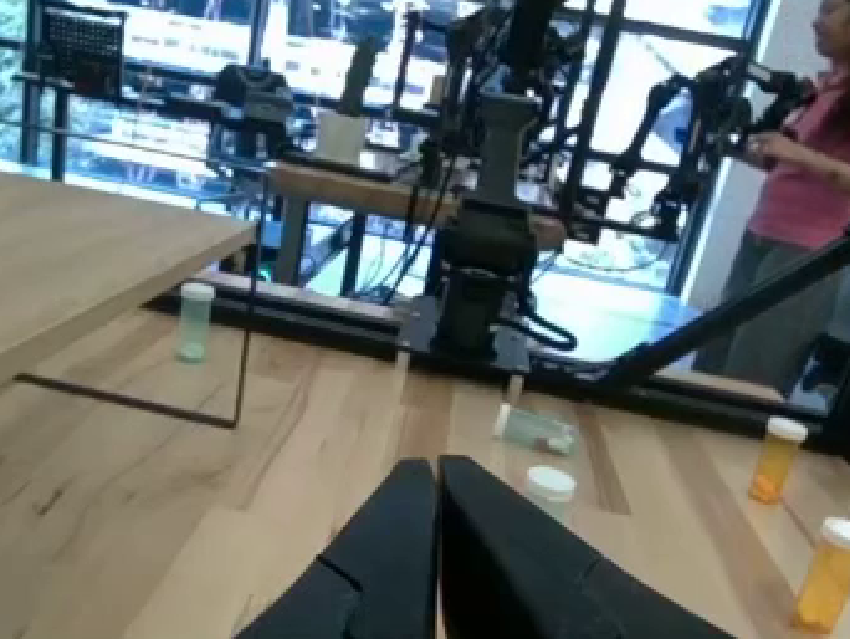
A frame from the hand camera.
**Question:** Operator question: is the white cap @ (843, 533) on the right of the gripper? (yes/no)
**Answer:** yes

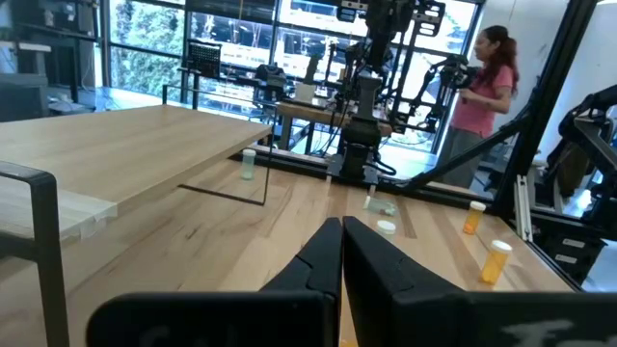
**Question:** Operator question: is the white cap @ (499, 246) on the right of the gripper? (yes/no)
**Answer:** yes

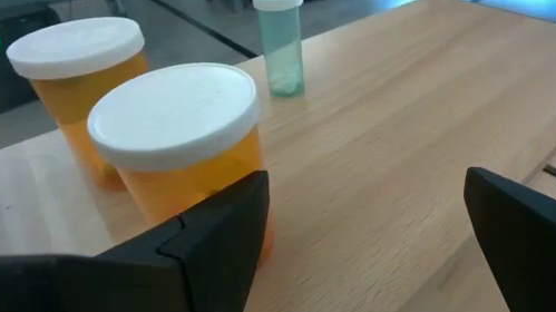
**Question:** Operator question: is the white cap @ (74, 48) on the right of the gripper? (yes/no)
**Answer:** no

